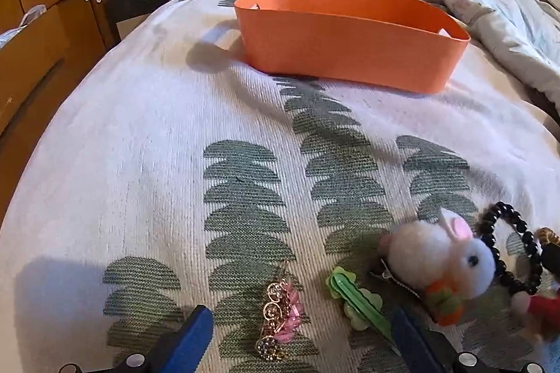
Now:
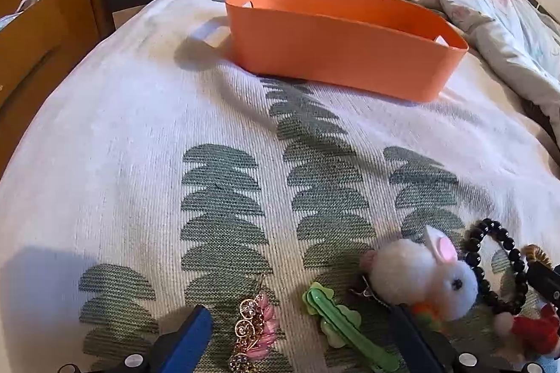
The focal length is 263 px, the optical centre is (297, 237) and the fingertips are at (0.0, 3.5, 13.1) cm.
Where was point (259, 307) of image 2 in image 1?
[285, 290]
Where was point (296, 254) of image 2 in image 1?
[318, 241]
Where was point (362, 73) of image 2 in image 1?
[370, 68]
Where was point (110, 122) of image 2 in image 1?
[127, 124]
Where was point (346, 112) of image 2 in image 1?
[358, 105]
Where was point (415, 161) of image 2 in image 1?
[427, 149]
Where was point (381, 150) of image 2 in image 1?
[393, 139]
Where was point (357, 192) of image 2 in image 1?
[373, 180]
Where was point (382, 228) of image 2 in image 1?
[399, 213]
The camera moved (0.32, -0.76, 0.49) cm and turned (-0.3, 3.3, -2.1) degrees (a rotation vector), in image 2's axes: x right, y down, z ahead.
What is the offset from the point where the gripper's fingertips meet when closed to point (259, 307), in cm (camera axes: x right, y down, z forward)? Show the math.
In image 1: (285, 290)
Lens distortion: small
Corrected for the turn = (285, 290) rotated by (0.3, -3.3, 2.1) degrees = (268, 288)
Shift in y = 288 - 307 = -19 px
Pixels from centre = 288 - 237 = 51 px
Depth = (focal length * move down - pixels from centre * move ahead) / shift = (263 * (-0.76) - 51 * 0.49) / (-19) = (-199.88 - 24.99) / (-19) = -224.87 / (-19) = 11.8 cm
Right of the camera = (x - centre x) * depth / focal length = (259 - 297) * 11.8 / 263 = -1.7 cm
Down from the camera = (y - centre y) * depth / focal length = (307 - 237) * 11.8 / 263 = 3.1 cm
Offset = (right, down, depth) - fingertips = (-1.7, 3.1, 11.8) - (0.0, 3.5, 13.1) = (-1.7, -0.4, -1.3) cm
If I closed now, would that point be between the fingertips? yes
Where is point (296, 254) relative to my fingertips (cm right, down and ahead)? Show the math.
In image 1: (318, 241)
Lens distortion: small
Corrected for the turn = (318, 241) rotated by (0.3, -3.3, 2.1) degrees = (303, 240)
Shift in y = 240 - 254 = -14 px
Pixels from centre = 240 - 237 = 3 px
Depth = (focal length * move down - pixels from centre * move ahead) / shift = (263 * (-0.76) - 3 * 0.49) / (-14) = (-199.88 - 1.47) / (-14) = -201.35 / (-14) = 14.4 cm
Right of the camera = (x - centre x) * depth / focal length = (296 - 297) * 14.4 / 263 = -0.1 cm
Down from the camera = (y - centre y) * depth / focal length = (254 - 237) * 14.4 / 263 = 0.9 cm
Offset = (right, down, depth) - fingertips = (-0.1, 0.9, 14.4) - (0.0, 3.5, 13.1) = (-0.1, -2.6, 1.3) cm
If I closed now, would that point be between the fingertips? no
